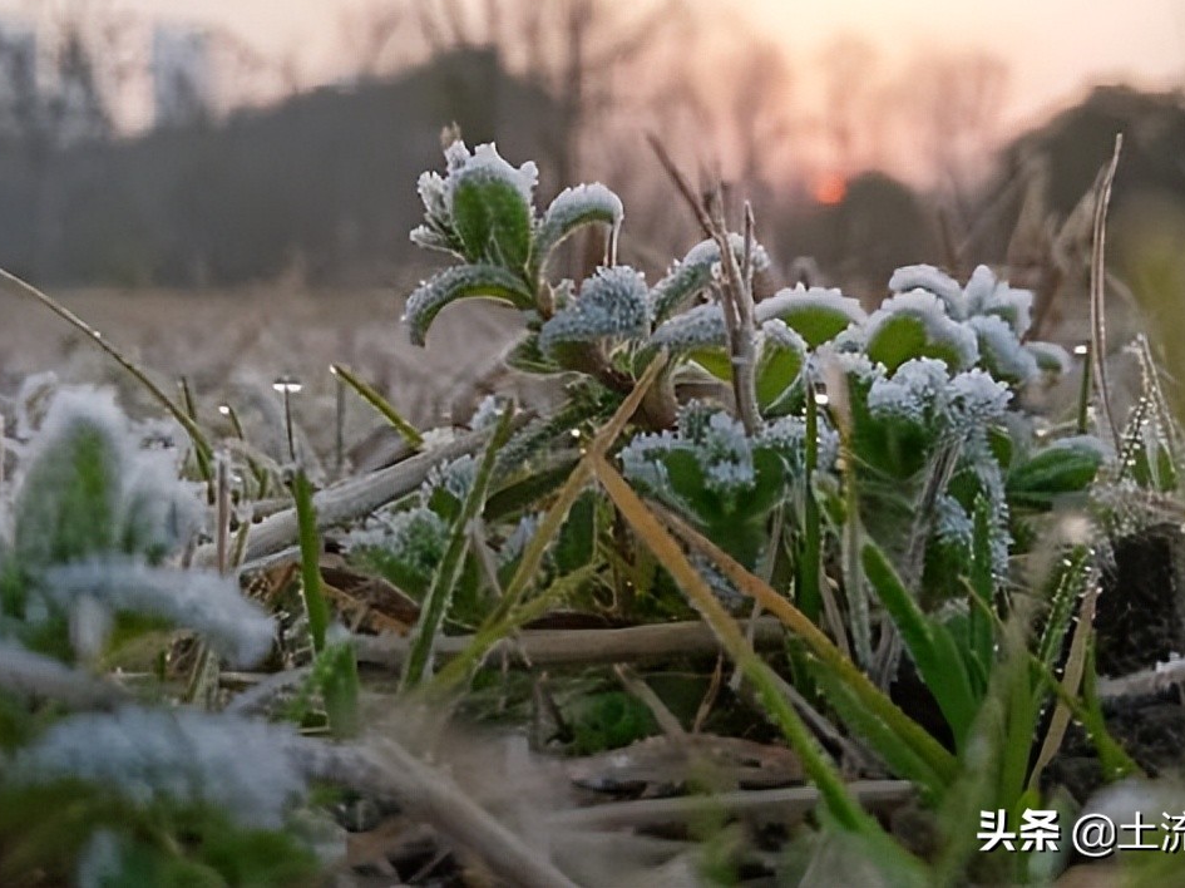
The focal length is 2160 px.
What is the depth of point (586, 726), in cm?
21.9
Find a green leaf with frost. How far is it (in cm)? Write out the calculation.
Pixel: (70, 482)
Endpoints: (50, 565), (94, 391)
Size in the image = sqrt((94 - 50)**2 + (565 - 391)**2) = 179 px
Physical size ~ 1.4 cm
Depth = focal length * physical size / size in the image = 2160 * 1.4 / 179 = 16.9 cm
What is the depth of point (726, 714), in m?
0.223
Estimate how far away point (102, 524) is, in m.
0.169
